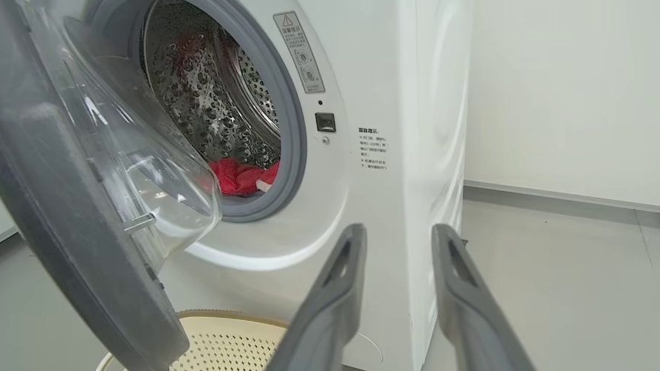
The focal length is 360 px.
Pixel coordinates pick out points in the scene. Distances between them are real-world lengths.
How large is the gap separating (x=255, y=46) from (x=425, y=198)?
257 mm

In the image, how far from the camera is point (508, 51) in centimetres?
79.0

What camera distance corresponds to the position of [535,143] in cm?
84.5

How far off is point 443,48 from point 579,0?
0.474 metres

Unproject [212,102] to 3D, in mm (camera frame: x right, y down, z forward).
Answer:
(-204, -144, 695)

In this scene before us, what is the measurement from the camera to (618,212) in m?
0.899

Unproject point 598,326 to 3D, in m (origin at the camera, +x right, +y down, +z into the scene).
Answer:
(0.509, 0.266, 0.597)

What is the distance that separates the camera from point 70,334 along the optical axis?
2.700 ft

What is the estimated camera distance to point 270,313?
0.607 m

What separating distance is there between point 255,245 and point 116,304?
0.319m

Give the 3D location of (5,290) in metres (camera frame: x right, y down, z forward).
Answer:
(-0.838, 0.274, 1.002)

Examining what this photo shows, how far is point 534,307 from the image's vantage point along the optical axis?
66.8 centimetres

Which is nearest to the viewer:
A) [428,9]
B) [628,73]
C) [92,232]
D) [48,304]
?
[92,232]

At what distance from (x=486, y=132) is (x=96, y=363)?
0.997m

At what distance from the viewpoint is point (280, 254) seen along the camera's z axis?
543 millimetres

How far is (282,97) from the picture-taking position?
424mm

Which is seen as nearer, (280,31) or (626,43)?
(280,31)

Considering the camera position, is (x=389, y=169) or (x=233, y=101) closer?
(x=389, y=169)

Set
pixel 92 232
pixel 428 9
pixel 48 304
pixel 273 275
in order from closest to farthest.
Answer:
1. pixel 92 232
2. pixel 428 9
3. pixel 273 275
4. pixel 48 304

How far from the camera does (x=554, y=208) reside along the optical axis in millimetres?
959

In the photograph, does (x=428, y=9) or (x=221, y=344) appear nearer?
(x=428, y=9)

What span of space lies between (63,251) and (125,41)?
42.6cm

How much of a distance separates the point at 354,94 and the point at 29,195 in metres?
0.258
